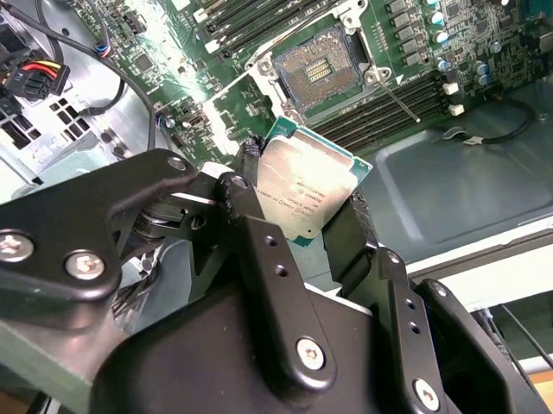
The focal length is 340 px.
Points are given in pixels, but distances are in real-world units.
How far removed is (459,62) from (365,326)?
0.26 metres

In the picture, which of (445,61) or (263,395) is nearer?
(263,395)

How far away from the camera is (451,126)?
291 mm

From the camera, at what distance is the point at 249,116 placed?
29.9cm

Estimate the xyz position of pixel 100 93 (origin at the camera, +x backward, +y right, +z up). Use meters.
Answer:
(-0.302, -0.156, 0.100)

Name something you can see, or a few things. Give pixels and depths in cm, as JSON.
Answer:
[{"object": "green circuit board", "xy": [151, 65], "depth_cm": 27.6}]

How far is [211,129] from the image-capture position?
30.7 cm

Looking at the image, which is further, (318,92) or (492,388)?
(318,92)

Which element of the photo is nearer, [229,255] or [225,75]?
[229,255]

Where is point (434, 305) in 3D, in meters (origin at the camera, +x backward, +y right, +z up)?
(-0.103, 0.048, -0.031)

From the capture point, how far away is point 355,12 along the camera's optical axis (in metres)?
0.25

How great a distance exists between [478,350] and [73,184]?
11.0 cm

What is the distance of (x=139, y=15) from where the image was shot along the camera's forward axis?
10.01 inches

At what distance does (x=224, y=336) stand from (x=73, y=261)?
0.03m

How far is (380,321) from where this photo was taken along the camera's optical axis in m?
0.09

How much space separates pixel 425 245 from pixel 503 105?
0.500 ft

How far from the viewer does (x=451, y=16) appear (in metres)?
0.25

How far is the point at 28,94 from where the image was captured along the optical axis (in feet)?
0.67
